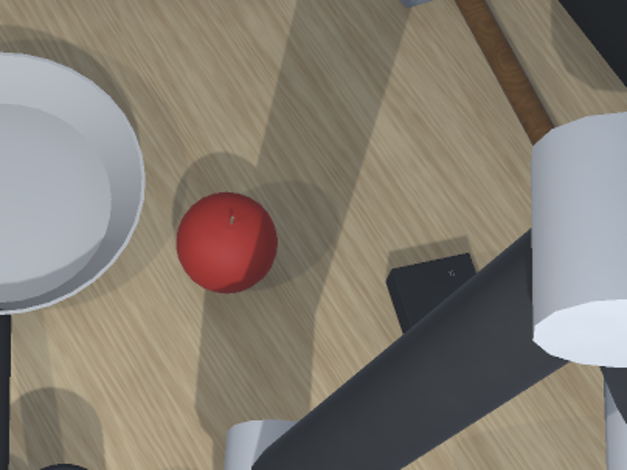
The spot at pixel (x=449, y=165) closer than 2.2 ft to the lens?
no
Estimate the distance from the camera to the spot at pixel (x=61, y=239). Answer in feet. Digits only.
4.1
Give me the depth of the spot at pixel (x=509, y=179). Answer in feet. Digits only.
4.4
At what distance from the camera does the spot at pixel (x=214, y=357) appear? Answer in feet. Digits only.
4.1
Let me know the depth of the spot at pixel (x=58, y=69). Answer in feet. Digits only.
4.2
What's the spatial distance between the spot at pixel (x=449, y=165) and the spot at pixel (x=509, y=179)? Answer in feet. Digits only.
0.2
